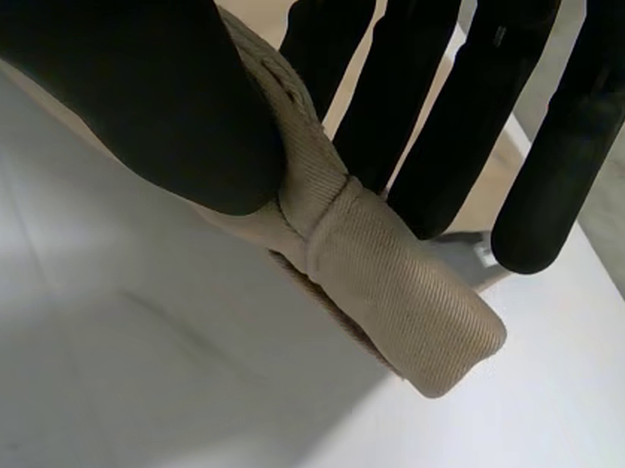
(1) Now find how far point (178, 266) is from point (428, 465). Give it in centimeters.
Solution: 13.5 cm
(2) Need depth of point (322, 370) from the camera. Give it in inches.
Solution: 9.2 in
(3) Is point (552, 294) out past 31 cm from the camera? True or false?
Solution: True
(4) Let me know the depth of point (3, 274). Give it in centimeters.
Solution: 17.1 cm
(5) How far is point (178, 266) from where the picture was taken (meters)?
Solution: 0.213 m
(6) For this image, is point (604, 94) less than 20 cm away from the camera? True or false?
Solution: True
